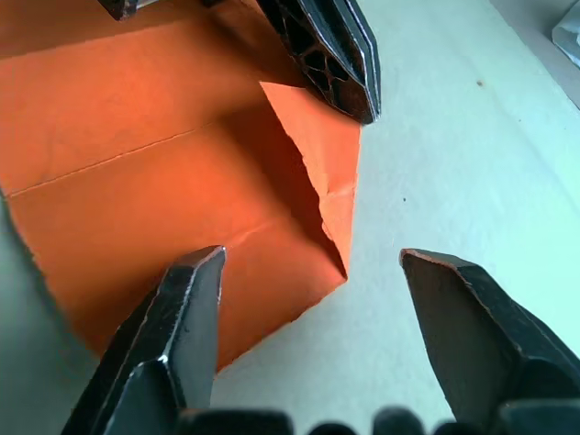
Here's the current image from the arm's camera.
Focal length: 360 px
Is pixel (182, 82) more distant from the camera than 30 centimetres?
No.
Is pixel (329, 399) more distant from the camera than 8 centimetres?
Yes.
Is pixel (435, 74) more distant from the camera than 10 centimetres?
Yes.
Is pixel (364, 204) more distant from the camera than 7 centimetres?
Yes.
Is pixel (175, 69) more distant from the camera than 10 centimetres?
Yes.
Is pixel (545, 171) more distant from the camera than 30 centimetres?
No.
